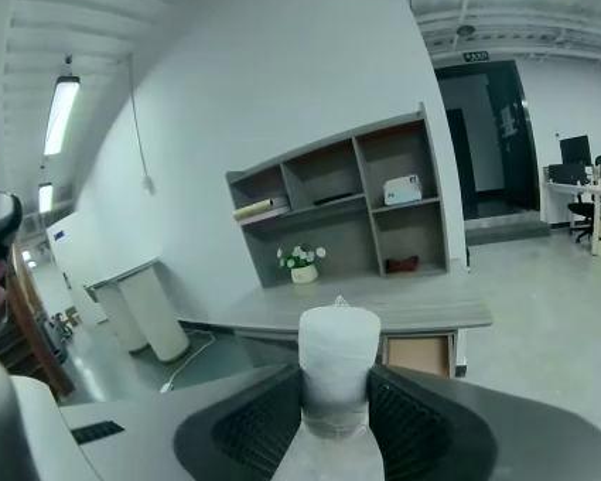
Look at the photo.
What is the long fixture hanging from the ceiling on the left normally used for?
Lighting the room
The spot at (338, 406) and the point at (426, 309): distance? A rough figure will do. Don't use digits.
Twenty inches
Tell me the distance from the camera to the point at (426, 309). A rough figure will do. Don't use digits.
Nineteen inches
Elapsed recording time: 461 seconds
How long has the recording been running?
461 seconds
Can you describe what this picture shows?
A wide-angle view of an indoor office-like space shows a desk with a shelf unit against a wall, a doorway and a workstation to the right, and part of a gripper in the foreground.
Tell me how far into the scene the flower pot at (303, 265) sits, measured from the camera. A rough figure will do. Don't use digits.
Thirty-seven inches
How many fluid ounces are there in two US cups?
Two US cups hold 16 US fluid ounces.
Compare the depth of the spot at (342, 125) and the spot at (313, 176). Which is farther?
The spot at (313, 176)
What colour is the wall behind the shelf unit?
The wall is white.
